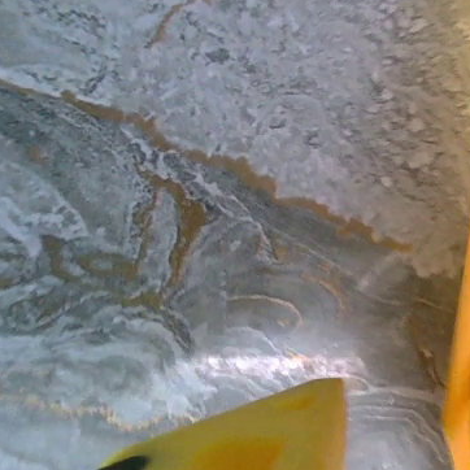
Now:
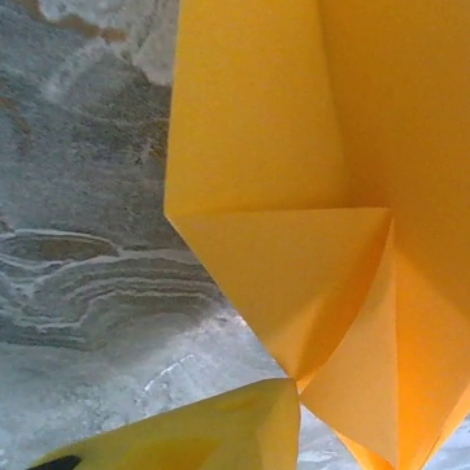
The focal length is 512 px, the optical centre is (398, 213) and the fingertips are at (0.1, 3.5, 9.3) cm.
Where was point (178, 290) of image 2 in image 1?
[395, 415]
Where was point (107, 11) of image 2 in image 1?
[406, 233]
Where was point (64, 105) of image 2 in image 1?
[367, 293]
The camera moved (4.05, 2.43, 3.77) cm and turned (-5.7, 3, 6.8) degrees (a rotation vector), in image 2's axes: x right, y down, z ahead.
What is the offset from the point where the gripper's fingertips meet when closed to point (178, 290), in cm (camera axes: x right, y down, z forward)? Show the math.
Same point in image 1: (395, 415)
Lens distortion: small
Corrected for the turn = (395, 415) rotated by (5.7, -3, -6.8) degrees = (389, 359)
Shift in x = 389 − 178 = 211 px
Pixels from centre = 389 − 398 = -9 px
Depth = (focal length × move right − pixels from centre × move ahead) / shift = (512 × 4.05 − (-9) × 3.77) / 211 = (2073.6 − (-33.93)) / 211 = 2107.53 / 211 = 10.0 cm
Right of the camera = (x − centre x) × depth / focal length = (178 − 398) × 10.0 / 512 = -4.3 cm
Down from the camera = (y − centre y) × depth / focal length = (290 − 213) × 10.0 / 512 = 1.5 cm
Offset = (right, down, depth) − fingertips = (-4.3, 1.5, 10.0) − (0.1, 3.5, 9.3) = (-4.4, -2.0, 0.7) cm
Between the fingers? maybe
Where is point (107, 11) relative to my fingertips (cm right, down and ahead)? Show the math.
Same point in image 1: (406, 233)
Lens distortion: small
Corrected for the turn = (406, 233) rotated by (5.7, -3, -6.8) degrees = (379, 183)
Shift in x = 379 − 107 = 272 px
Pixels from centre = 379 − 398 = -19 px
Depth = (focal length × move right − pixels from centre × move ahead) / shift = (512 × 4.05 − (-19) × 3.77) / 272 = (2073.6 − (-71.63)) / 272 = 2145.23 / 272 = 7.9 cm
Right of the camera = (x − centre x) × depth / focal length = (107 − 398) × 7.9 / 512 = -4.5 cm
Down from the camera = (y − centre y) × depth / focal length = (11 − 213) × 7.9 / 512 = -3.1 cm
Offset = (right, down, depth) − fingertips = (-4.5, -3.1, 7.9) − (0.1, 3.5, 9.3) = (-4.6, -6.6, -1.4) cm
Between the fingers? no
